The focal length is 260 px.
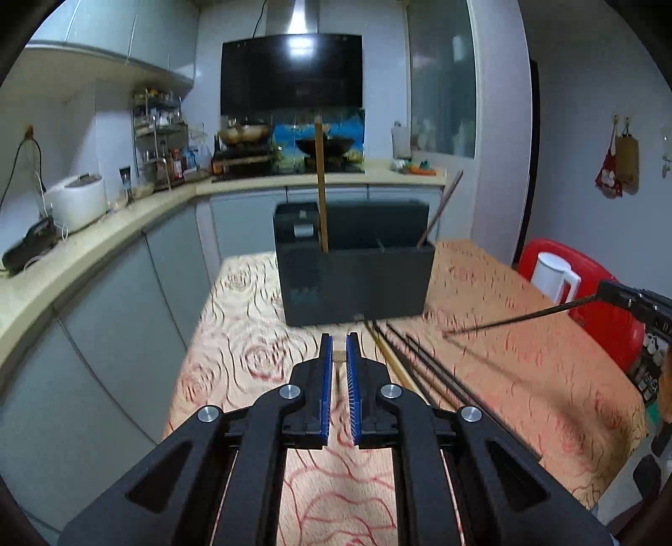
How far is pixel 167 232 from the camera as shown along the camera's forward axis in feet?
2.646

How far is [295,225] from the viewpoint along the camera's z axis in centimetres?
29.1

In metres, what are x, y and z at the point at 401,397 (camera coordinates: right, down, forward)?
(0.021, 0.038, 0.076)

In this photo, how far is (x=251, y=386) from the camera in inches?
10.58

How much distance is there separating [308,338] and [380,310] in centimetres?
10.9

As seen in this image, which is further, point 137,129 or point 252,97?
point 252,97

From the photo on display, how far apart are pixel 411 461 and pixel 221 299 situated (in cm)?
43.6

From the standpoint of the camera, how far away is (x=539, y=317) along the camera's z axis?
0.355 metres

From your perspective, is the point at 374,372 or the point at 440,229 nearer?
the point at 374,372

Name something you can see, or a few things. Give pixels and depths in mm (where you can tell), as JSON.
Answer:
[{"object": "kitchen counter", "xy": [84, 239]}, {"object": "rose-patterned orange cloth", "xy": [524, 378], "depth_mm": 252}, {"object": "dark chopstick", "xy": [441, 209], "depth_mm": 348}, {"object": "black organizer box", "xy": [357, 281], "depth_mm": 335}, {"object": "rice cooker", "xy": [77, 201]}, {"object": "light wooden chopstick", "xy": [321, 185], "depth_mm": 238}]

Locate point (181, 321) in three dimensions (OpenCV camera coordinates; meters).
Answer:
(-0.611, 0.169, 0.888)

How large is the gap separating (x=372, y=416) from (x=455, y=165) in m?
1.216

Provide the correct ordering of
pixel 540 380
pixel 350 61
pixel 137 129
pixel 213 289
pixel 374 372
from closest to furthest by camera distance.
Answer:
pixel 374 372 → pixel 540 380 → pixel 213 289 → pixel 137 129 → pixel 350 61

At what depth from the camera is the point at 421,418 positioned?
0.212 ft

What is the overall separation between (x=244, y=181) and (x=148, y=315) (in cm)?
69.6

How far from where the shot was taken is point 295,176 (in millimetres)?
1067

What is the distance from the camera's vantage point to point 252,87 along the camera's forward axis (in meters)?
1.144

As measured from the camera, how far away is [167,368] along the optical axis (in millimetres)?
726
